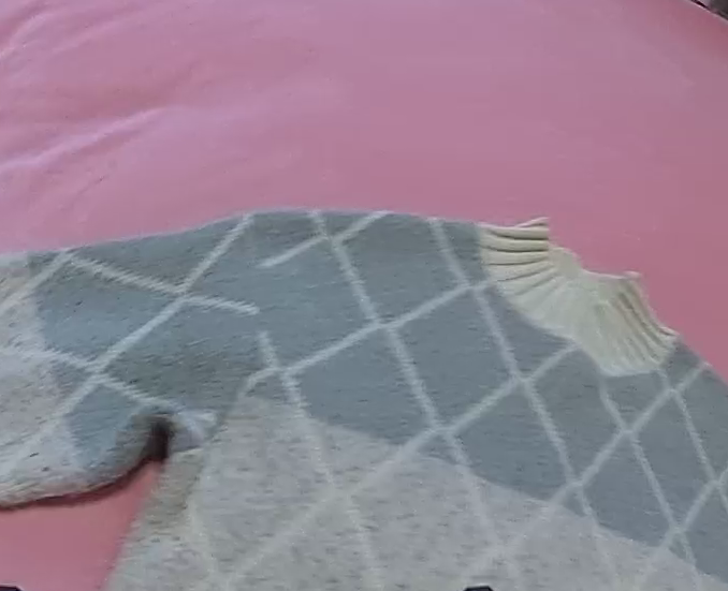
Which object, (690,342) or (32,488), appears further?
(690,342)

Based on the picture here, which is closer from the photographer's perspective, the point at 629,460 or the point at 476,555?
the point at 476,555

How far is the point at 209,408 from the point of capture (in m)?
0.307

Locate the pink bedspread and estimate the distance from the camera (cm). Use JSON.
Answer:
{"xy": [241, 57], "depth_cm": 51.4}

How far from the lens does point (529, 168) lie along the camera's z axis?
53.6 cm

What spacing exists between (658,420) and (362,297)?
22.1 cm

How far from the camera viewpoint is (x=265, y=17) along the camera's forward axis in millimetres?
566

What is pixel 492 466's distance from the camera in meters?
0.341

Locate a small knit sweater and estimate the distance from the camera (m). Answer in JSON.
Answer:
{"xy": [348, 497], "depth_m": 0.303}

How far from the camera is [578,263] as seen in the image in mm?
470

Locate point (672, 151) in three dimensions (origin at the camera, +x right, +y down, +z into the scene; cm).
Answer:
(34.9, -17.2, 67.1)

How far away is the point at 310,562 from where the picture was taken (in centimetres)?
27.7

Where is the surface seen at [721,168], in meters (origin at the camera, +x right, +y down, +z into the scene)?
(0.433, -0.168, 0.701)

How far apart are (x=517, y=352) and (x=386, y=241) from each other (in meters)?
0.105

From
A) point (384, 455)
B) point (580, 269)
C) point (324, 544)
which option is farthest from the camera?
point (580, 269)

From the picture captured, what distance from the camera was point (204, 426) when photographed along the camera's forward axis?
300 millimetres

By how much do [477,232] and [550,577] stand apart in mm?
226

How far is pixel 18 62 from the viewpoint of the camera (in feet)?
1.428

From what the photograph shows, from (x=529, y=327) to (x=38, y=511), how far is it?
305mm
